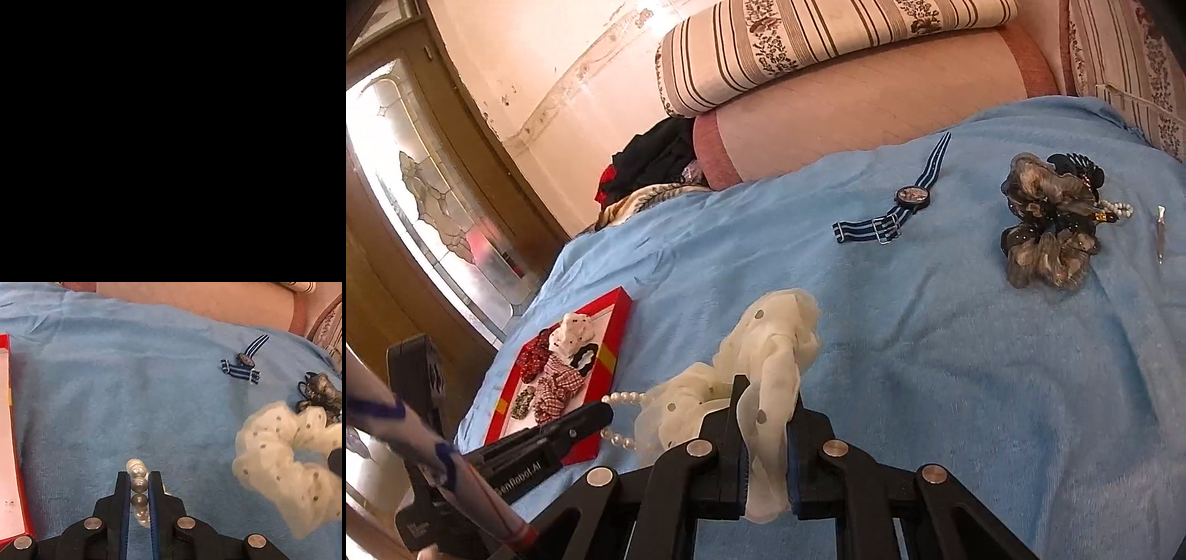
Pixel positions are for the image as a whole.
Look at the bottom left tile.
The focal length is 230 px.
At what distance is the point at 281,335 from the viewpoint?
63.2cm

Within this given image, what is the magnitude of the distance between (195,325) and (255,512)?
1.335ft

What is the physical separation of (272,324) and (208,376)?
0.49 m

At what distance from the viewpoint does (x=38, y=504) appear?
0.470ft

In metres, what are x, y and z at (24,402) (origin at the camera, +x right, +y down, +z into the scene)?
(-0.154, -0.020, 0.204)

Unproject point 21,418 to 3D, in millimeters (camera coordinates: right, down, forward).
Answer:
(-147, -2, 190)

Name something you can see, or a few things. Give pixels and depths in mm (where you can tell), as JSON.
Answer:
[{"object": "red tray", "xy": [5, 381]}, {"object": "blue blanket", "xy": [104, 379], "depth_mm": 267}, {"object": "pearl bracelet", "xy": [138, 485]}]

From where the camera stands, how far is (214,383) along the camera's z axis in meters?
0.33

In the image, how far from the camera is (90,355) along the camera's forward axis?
0.946ft

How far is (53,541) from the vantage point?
6.7 cm

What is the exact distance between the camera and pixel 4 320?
29.0cm

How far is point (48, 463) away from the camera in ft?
0.56

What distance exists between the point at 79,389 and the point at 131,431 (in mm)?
79

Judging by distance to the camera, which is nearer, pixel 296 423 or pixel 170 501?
pixel 170 501

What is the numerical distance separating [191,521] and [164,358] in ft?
0.96

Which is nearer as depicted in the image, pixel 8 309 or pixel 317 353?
pixel 8 309

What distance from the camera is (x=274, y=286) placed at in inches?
23.03

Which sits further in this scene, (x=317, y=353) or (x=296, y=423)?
(x=317, y=353)
